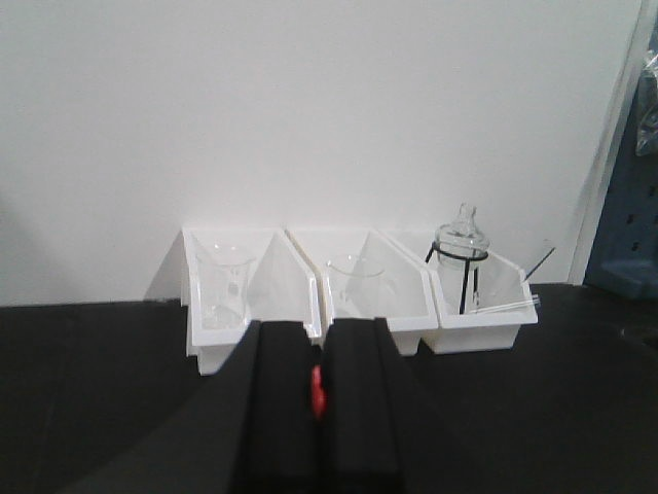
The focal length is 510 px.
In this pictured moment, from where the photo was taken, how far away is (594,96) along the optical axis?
91.8 centimetres

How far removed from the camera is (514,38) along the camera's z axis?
83.2 centimetres

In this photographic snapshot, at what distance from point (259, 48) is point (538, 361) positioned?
591 millimetres

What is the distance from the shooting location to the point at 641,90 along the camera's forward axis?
90.1cm

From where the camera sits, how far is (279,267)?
75.3 cm

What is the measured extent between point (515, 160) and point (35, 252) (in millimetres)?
790

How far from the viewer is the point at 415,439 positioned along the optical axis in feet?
0.261

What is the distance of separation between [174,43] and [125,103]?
104 millimetres

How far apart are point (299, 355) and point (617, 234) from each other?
1079 millimetres

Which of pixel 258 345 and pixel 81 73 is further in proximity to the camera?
pixel 81 73

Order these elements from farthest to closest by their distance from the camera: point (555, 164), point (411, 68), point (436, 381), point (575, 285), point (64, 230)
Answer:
1. point (575, 285)
2. point (555, 164)
3. point (411, 68)
4. point (64, 230)
5. point (436, 381)

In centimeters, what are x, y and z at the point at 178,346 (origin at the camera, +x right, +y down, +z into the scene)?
(-18.3, 15.9, 66.3)

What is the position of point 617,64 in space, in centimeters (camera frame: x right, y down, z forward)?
(53.1, -28.4, 91.0)

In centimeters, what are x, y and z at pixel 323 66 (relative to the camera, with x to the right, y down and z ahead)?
(0.7, -23.4, 75.3)

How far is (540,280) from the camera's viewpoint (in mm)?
1021

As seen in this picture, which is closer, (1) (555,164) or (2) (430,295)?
(2) (430,295)

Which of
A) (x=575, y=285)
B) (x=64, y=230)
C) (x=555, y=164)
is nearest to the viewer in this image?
(x=64, y=230)

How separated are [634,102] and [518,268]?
0.430 metres

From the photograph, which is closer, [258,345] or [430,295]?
[258,345]

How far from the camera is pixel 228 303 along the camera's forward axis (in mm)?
749

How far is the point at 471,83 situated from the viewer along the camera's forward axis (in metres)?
0.836

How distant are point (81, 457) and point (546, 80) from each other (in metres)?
0.866

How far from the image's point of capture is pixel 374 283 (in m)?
0.697
